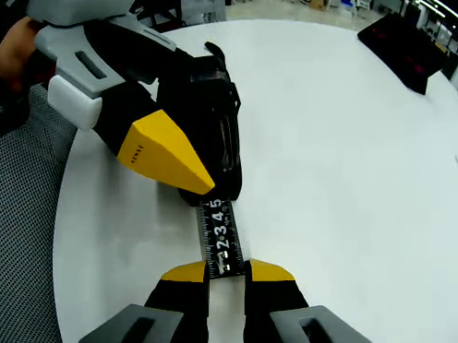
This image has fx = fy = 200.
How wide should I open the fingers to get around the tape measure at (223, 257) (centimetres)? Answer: Looks like 2cm.
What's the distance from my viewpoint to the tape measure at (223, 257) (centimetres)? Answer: It's about 11cm away.
